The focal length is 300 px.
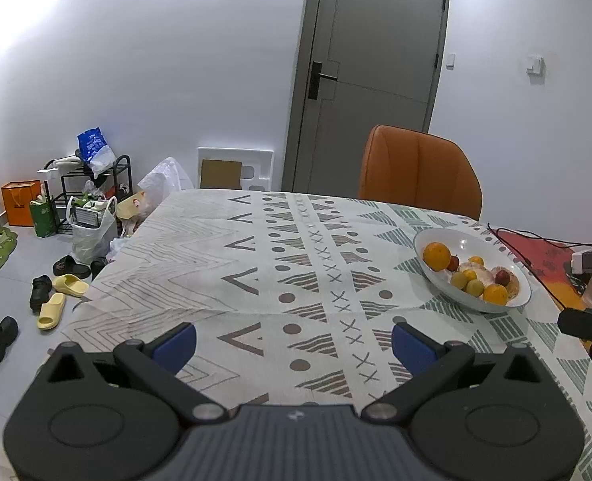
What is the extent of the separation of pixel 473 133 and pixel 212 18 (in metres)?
1.564

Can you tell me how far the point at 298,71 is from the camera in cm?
151.4

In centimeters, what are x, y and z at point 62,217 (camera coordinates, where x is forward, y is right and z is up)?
(164.5, -168.4, 19.2)

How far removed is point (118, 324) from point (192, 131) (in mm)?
1629

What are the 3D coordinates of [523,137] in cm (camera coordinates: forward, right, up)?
(92.7, 96.4, 45.2)

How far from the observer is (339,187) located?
73.58 inches

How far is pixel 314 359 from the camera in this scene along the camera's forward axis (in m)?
0.258

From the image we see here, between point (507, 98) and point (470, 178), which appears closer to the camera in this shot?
point (470, 178)

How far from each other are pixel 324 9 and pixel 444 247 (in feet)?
5.367

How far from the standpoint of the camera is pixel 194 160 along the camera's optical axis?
5.644ft

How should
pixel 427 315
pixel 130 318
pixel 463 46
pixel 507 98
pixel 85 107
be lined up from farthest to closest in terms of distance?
pixel 85 107
pixel 463 46
pixel 507 98
pixel 427 315
pixel 130 318

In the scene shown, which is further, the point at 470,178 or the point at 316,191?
the point at 316,191

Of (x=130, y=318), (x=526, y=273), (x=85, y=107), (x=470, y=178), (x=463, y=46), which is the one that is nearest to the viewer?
(x=130, y=318)

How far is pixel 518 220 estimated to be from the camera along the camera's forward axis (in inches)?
39.17

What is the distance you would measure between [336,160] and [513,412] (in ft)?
6.017

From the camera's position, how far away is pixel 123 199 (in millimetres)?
1631

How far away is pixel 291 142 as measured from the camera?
5.643ft

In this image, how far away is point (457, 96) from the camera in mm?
1376

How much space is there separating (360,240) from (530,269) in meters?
0.395

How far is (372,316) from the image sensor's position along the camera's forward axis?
320 mm

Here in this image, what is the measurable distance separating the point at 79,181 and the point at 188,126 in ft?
2.729

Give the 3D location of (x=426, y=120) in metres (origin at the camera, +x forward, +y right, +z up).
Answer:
(1.689, 0.846, 0.788)

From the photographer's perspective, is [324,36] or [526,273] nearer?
[526,273]
